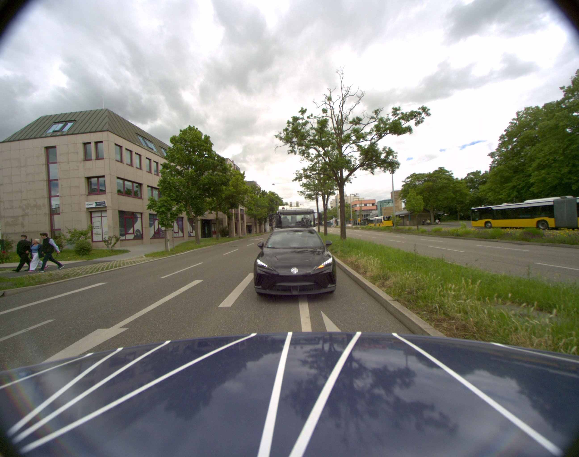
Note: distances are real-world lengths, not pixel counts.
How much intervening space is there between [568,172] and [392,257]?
86.9 feet

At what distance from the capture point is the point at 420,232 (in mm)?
25193

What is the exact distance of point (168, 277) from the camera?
294 inches

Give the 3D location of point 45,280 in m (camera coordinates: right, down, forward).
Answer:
(-9.16, 1.84, 7.59)

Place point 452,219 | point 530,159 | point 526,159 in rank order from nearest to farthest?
point 530,159, point 526,159, point 452,219

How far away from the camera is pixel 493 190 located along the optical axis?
28096 mm

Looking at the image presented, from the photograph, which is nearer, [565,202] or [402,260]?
[402,260]

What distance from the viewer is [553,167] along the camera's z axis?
20.1 metres

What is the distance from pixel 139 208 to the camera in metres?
22.3

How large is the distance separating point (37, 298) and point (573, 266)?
1643cm

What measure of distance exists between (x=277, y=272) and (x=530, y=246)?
16968mm

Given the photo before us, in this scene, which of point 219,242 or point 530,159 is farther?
point 530,159

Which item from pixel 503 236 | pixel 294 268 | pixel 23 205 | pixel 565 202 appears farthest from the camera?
pixel 23 205

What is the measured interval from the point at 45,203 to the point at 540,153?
167 feet

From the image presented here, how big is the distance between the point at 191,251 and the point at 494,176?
38.3m

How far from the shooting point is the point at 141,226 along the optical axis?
2279 centimetres

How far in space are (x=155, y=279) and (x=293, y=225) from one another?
7284 millimetres

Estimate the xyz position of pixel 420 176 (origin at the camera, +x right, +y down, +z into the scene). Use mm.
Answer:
(28786, -12028, 45035)

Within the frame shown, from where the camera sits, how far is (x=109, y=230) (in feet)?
62.7

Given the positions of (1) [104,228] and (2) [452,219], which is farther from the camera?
(2) [452,219]

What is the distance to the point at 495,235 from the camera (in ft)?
49.8

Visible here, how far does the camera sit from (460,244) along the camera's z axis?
14.6 metres

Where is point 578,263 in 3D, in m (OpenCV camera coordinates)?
(10.35, 1.19, 7.31)
